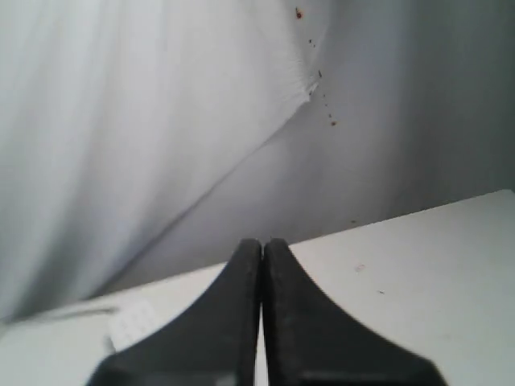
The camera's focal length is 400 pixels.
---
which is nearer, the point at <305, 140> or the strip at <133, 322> strip at <133, 322>
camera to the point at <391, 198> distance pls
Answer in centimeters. 99.1
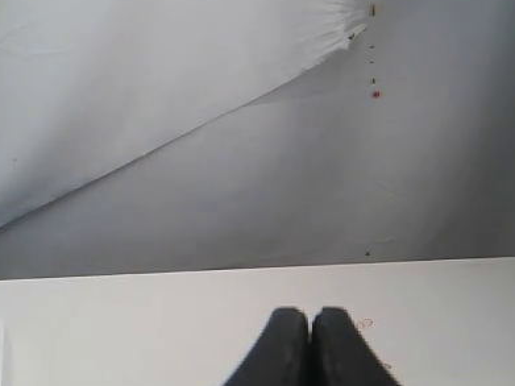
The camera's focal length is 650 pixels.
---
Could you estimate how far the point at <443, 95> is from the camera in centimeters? 94.0
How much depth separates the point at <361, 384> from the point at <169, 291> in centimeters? 60.3
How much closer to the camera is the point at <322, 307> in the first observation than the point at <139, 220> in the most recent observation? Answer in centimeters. 94.1
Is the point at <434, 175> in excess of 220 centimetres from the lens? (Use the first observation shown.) No.
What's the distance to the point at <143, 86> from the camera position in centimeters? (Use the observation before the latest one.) 93.0
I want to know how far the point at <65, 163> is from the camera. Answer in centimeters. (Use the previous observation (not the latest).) 98.1
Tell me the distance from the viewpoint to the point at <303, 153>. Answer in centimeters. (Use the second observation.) 97.3
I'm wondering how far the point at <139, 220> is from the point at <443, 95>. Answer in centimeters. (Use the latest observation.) 49.7
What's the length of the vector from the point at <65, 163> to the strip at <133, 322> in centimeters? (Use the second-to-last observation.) 54.3
